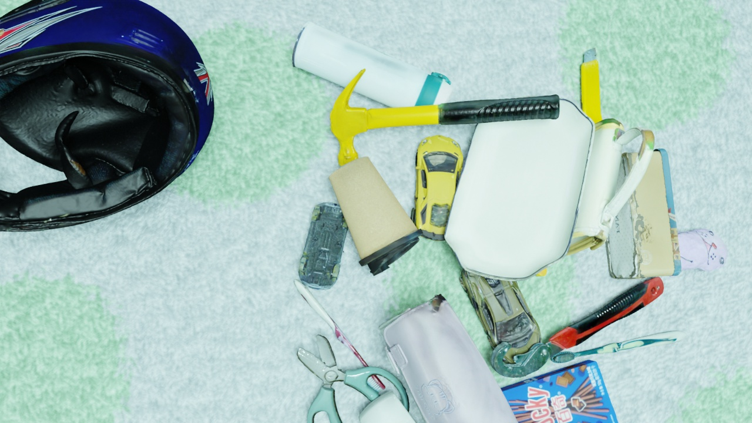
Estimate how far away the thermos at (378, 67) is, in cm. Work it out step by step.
Edge pixels: (295, 43), (445, 102)
True size across the view: about 22.8 cm
Size in the image = sqrt((445 - 295)^2 + (102 - 43)^2) = 161 px
Focal length: about 540 px
Depth = focal length * true size / size in the image = 540 * 22.8 / 161 = 76.5 cm
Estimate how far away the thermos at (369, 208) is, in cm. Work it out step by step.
Edge pixels: (336, 169), (398, 258)
True size across the view: about 14.3 cm
Size in the image = sqrt((398 - 336)^2 + (258 - 169)^2) = 108 px
Depth = focal length * true size / size in the image = 540 * 14.3 / 108 = 71.5 cm
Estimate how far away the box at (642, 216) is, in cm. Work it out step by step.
Edge pixels: (634, 152), (645, 278)
True size across the view: about 16.9 cm
Size in the image = sqrt((645 - 634)^2 + (278 - 152)^2) = 126 px
Depth = focal length * true size / size in the image = 540 * 16.9 / 126 = 72.4 cm
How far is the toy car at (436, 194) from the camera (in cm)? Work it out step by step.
Edge pixels: (445, 136), (425, 237)
True size across the view: about 14.3 cm
Size in the image = sqrt((445 - 425)^2 + (237 - 136)^2) = 103 px
Depth = focal length * true size / size in the image = 540 * 14.3 / 103 = 75.0 cm
